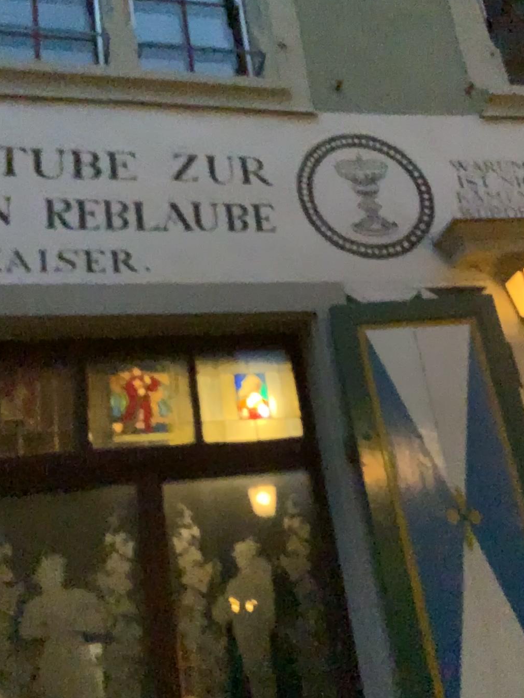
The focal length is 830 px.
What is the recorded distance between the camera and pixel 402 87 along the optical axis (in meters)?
4.30

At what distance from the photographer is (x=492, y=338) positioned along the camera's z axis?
371 cm

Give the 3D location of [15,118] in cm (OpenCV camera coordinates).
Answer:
(-109, -102, 362)

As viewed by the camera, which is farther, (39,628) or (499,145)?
(499,145)

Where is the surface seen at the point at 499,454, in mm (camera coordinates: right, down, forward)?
(983, 436, 3492)

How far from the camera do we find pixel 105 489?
336cm

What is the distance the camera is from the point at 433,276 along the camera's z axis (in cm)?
388

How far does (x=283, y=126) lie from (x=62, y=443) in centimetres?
184

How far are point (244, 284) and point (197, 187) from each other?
522mm

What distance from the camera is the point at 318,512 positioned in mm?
3568

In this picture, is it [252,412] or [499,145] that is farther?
[499,145]

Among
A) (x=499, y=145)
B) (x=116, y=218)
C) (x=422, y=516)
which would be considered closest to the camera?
(x=422, y=516)

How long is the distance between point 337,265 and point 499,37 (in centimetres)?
190

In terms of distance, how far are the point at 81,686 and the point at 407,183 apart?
8.71 feet

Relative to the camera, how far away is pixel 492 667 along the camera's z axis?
125 inches

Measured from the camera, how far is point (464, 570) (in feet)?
10.8

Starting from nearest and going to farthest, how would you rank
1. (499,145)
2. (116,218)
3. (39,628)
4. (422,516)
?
1. (39,628)
2. (422,516)
3. (116,218)
4. (499,145)

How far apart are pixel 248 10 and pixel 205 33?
0.87ft

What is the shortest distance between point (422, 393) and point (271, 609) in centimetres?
108

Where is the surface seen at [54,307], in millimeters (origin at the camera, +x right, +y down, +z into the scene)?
(-842, -168, 3347)

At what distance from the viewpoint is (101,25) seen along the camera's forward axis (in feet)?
13.5

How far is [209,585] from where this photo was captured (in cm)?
335
